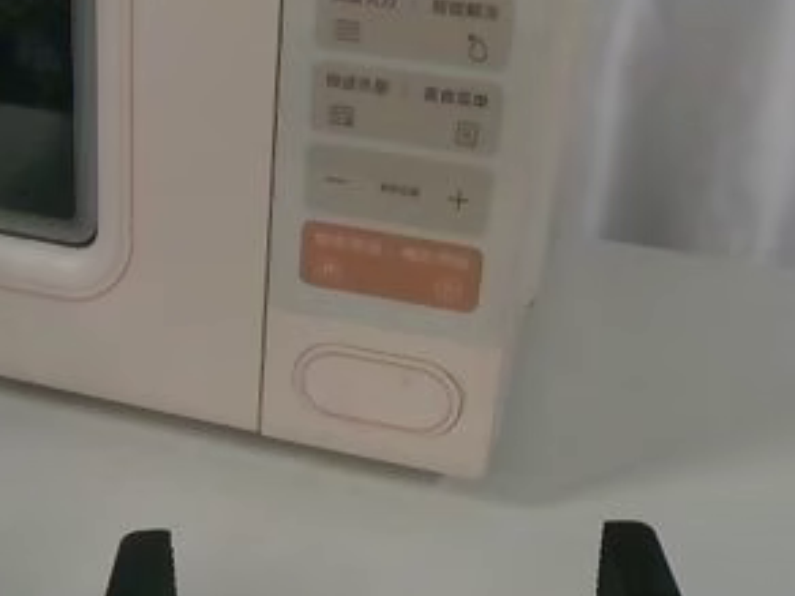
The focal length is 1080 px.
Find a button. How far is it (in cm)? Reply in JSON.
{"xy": [377, 387], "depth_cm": 36.2}
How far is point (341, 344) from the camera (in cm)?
35.9
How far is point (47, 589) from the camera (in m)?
0.33
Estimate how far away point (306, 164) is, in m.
0.34
